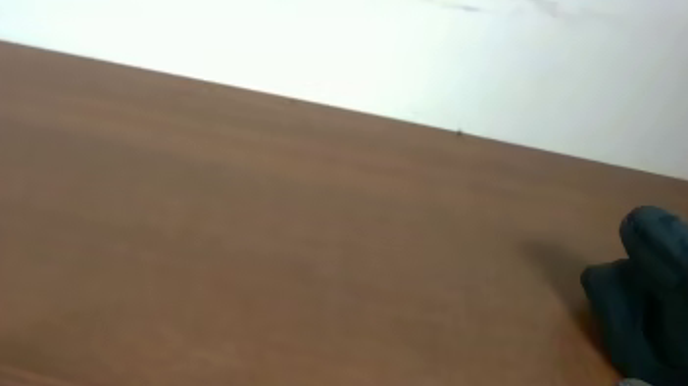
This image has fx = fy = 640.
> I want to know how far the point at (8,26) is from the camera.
Its depth is about 23.9 in.
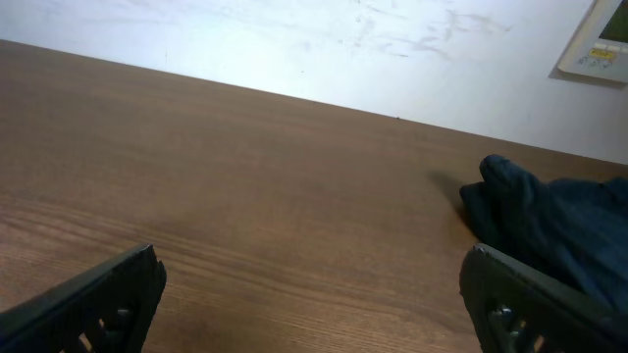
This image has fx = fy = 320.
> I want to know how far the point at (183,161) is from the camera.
Its depth is about 15.9 in.
